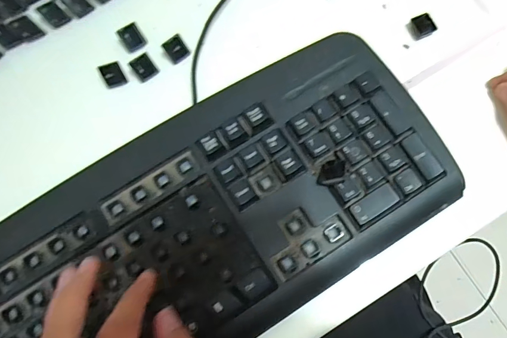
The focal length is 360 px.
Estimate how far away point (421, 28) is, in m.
0.286
